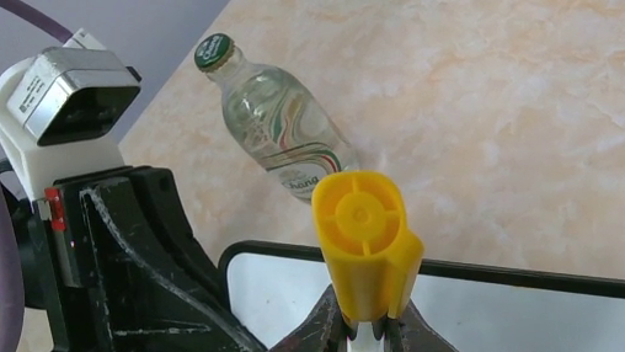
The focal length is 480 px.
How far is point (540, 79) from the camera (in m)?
0.399
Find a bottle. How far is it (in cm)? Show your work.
Location: (277, 132)
Endpoints: (237, 143), (302, 84)
Span in pixels = sqrt((302 - 237)^2 + (143 - 84)^2) = 88 px
Real span: about 6.2 cm
Depth = focal length * real span / span in pixels = 480 * 6.2 / 88 = 33.8 cm
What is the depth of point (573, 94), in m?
0.380
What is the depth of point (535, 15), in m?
0.430
